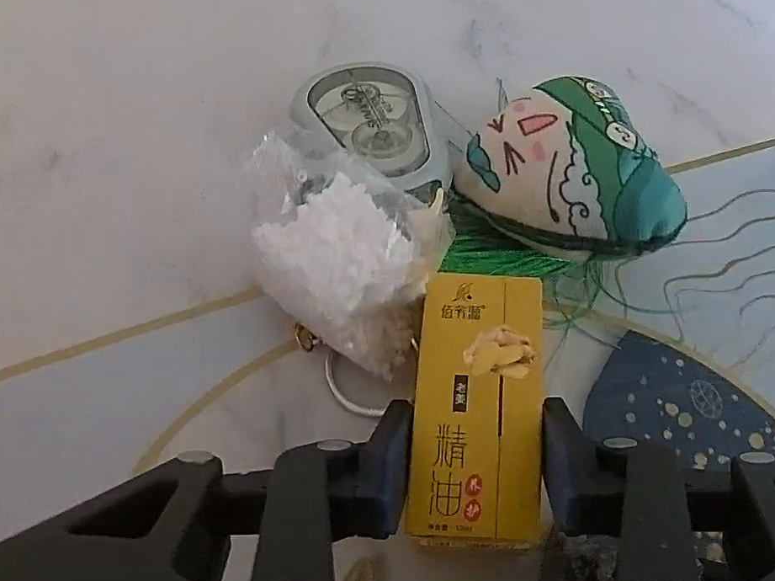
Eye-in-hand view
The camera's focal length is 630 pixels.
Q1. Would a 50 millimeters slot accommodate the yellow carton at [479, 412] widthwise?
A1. yep

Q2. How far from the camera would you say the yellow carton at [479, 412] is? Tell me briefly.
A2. The yellow carton at [479, 412] sits 140 millimeters from the camera.

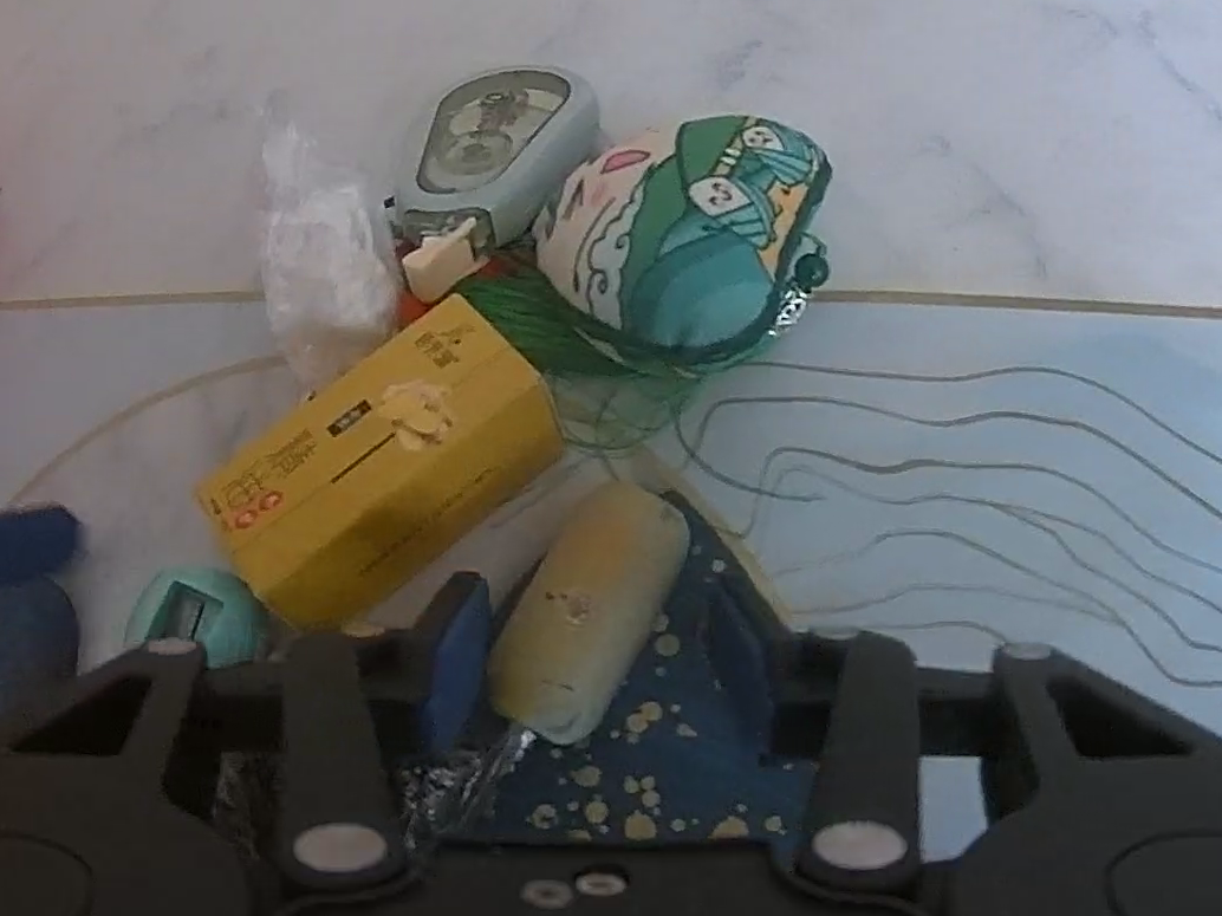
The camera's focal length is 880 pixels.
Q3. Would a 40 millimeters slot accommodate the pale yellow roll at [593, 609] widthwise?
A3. yep

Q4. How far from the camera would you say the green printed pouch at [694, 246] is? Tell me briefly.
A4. The green printed pouch at [694, 246] sits 168 millimeters from the camera.

